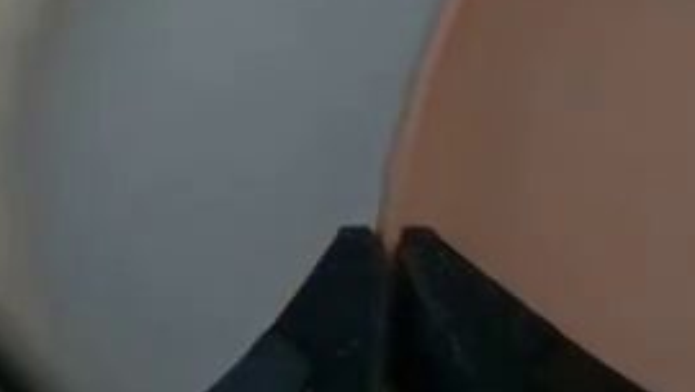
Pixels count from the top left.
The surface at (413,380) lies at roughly 9.0 cm from the camera.
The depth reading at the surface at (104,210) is 21.5 cm.
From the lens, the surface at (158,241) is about 21.7 cm away.
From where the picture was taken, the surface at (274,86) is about 23.1 cm away.
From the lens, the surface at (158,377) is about 21.2 cm away.
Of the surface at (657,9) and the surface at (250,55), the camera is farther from the surface at (250,55).
